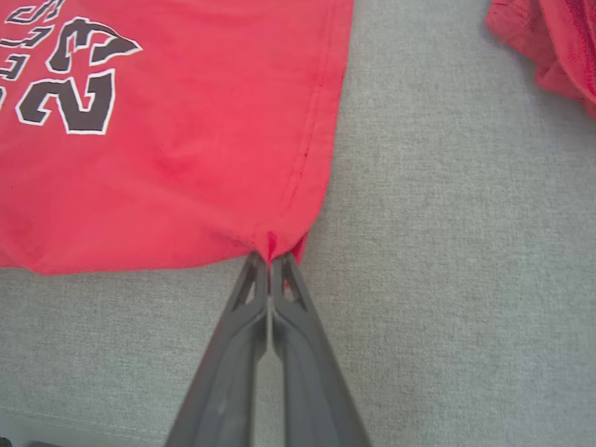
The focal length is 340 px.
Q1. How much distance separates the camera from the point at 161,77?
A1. Roughly 0.228 metres

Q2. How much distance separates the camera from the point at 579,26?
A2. Roughly 0.180 metres

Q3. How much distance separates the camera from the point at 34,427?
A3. Roughly 0.164 metres

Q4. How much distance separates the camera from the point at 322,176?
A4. Roughly 0.190 metres

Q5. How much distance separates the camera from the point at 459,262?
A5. Roughly 0.177 metres

